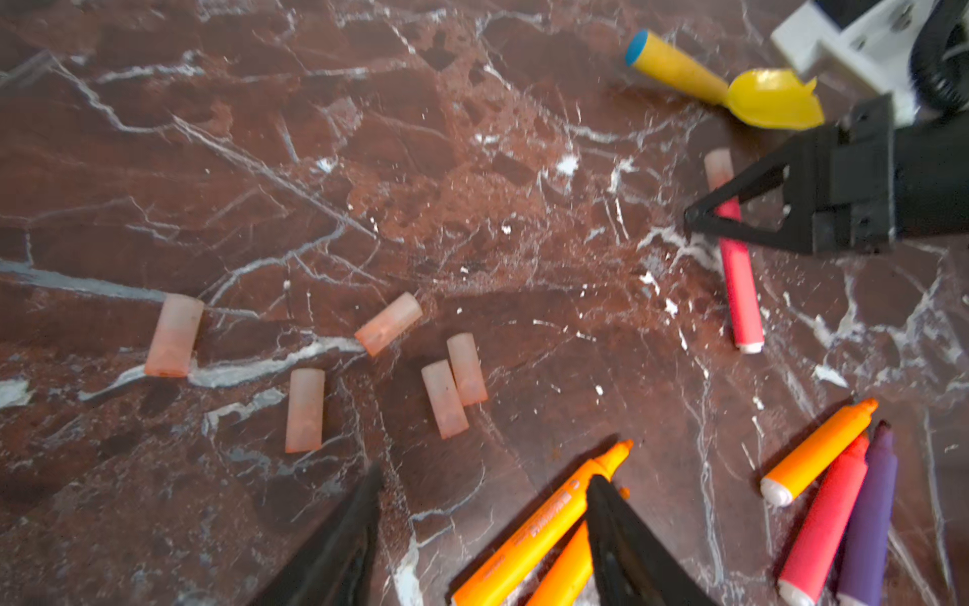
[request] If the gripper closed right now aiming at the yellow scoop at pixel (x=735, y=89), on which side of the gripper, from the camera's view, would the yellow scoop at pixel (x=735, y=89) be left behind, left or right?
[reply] right
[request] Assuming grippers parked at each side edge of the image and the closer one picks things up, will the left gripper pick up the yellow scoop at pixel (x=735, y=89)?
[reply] no
